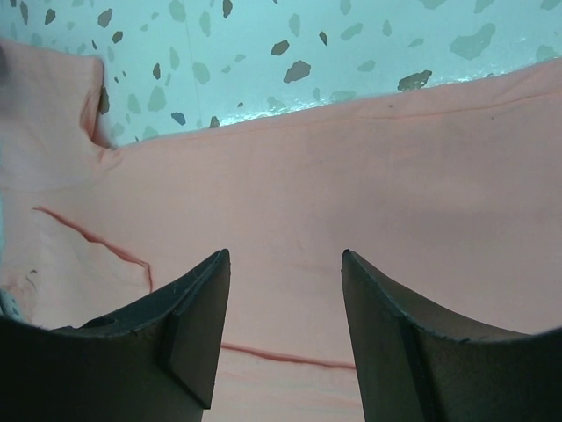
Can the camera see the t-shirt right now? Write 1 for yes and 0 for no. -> 1
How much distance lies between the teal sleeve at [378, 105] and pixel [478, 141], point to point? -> Teal sleeve not visible.
